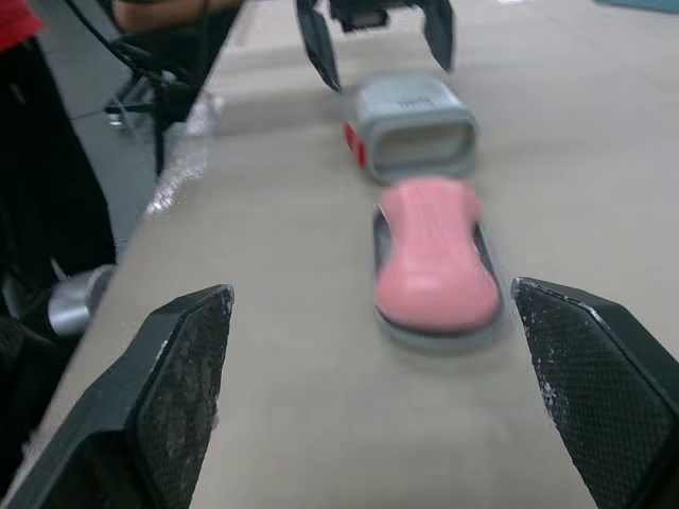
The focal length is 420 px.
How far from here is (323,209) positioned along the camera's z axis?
24.4 cm

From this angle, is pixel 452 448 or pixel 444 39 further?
pixel 444 39

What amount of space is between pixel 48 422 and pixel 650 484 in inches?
7.36

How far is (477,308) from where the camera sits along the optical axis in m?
0.16

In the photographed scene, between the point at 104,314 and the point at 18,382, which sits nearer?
the point at 104,314

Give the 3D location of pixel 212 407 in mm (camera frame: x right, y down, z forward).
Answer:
(-27, 32, 87)

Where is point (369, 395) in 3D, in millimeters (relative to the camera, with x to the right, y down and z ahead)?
(11, 51, 155)

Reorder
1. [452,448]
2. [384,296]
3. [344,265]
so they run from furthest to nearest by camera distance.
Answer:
[344,265] > [384,296] > [452,448]

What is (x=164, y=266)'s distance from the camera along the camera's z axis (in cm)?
21.9

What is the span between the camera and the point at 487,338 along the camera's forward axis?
6.68 inches

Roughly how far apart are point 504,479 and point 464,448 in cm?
1.6

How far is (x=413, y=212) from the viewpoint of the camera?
0.19 meters

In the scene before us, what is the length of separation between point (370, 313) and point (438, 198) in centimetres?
6.3

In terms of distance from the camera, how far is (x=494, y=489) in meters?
0.12

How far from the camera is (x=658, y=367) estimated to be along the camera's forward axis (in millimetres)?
61

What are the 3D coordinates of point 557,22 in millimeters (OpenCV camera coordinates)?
(255, -273, 480)

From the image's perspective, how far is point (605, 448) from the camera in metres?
0.07

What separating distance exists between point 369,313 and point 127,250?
0.465ft

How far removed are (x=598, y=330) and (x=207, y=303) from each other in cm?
7.2

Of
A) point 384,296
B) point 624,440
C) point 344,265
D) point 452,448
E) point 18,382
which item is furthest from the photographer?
point 18,382

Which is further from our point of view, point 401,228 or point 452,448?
point 401,228

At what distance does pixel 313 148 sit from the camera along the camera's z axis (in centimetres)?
29.8

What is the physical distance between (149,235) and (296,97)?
198 mm
